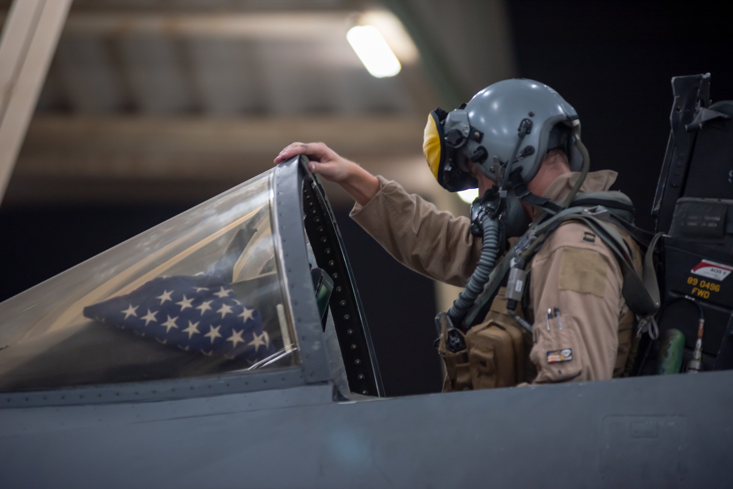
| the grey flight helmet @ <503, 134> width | 0.7ft |
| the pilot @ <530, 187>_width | 1.5ft |
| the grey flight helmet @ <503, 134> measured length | 1.2ft |
